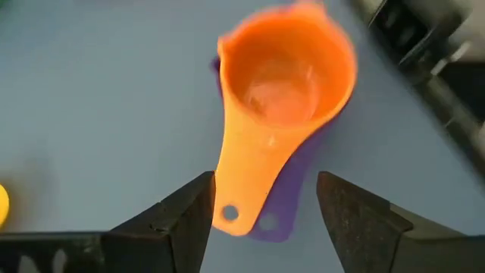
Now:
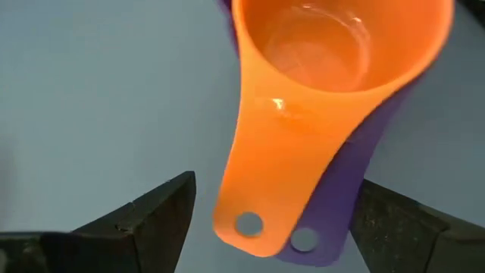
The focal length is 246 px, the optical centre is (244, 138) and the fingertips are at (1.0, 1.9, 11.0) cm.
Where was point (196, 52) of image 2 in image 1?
[192, 85]
